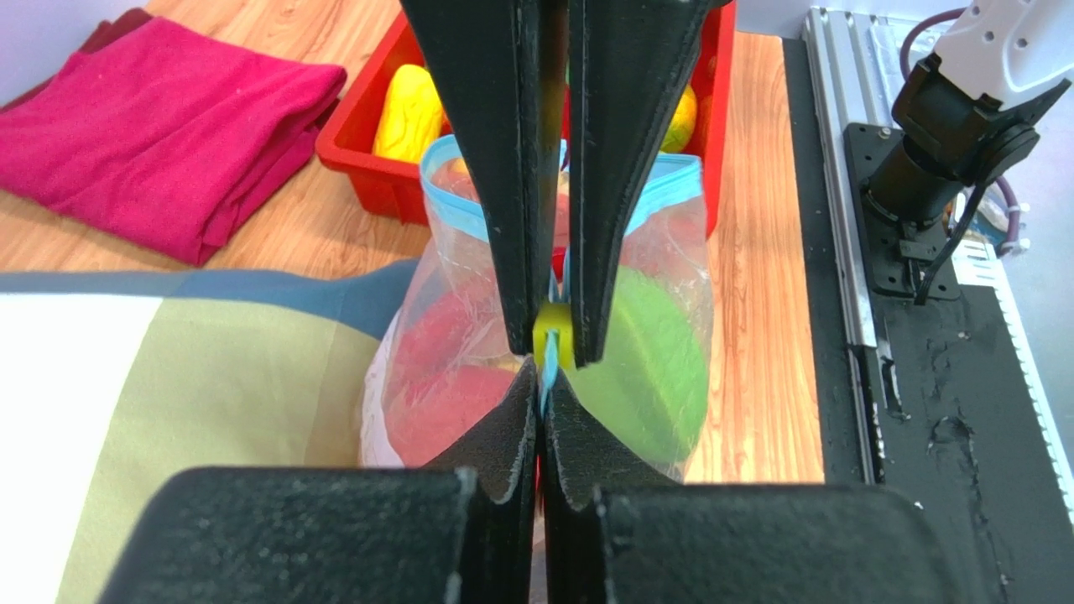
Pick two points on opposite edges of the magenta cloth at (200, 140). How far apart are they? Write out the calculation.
Physical span ≈ 23.4 cm
Edge pixels: (50, 83), (291, 175)
Span in the image = √((291 − 50)² + (175 − 83)²) = 258 px
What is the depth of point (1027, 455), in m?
0.373
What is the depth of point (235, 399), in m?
0.253
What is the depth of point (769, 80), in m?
0.580
